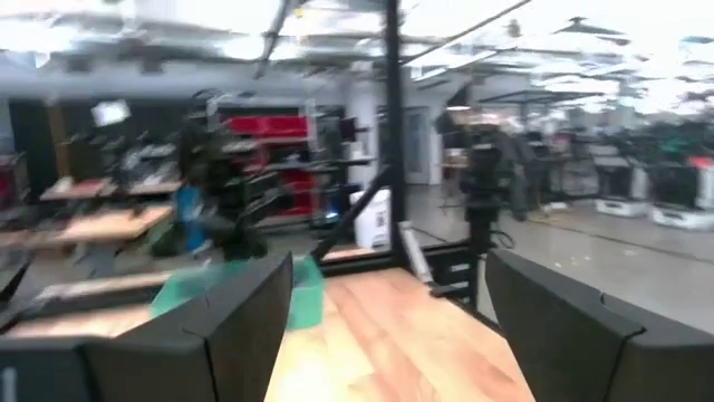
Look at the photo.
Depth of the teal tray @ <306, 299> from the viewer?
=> 22.2 inches
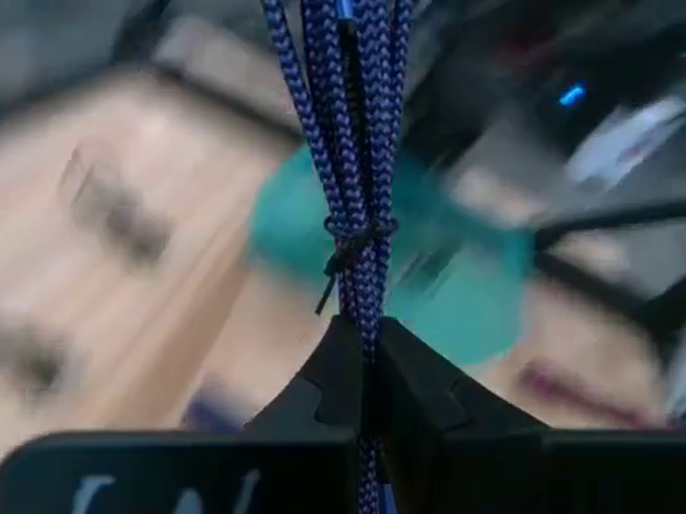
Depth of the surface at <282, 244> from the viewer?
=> 15.4 inches
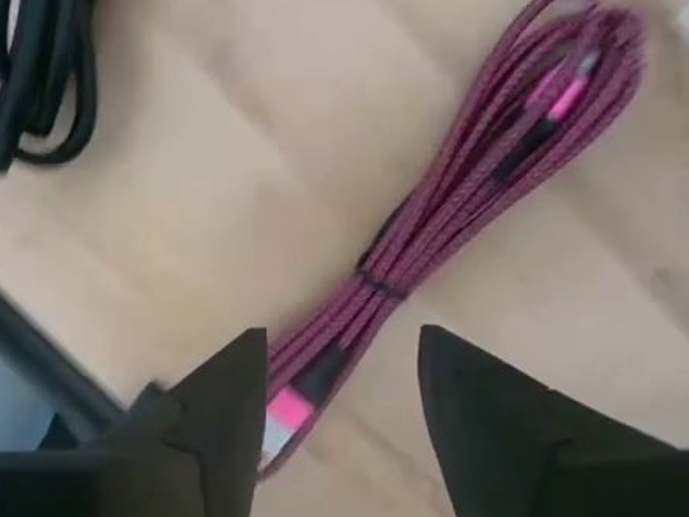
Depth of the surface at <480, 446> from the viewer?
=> 3.2 inches
